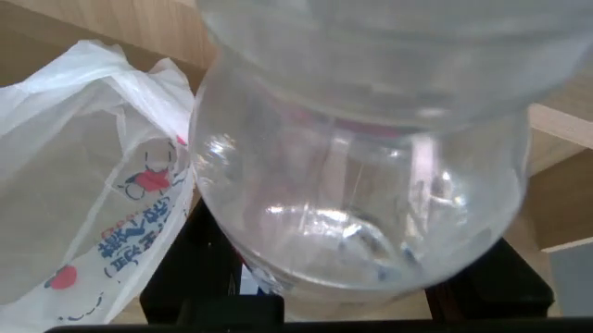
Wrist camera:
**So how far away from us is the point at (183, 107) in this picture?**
around 37.1 cm

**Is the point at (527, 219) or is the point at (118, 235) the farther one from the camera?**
the point at (527, 219)

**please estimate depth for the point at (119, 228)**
around 38.5 cm

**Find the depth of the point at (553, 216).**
around 51.0 cm

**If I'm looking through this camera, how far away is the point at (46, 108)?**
around 32.5 cm

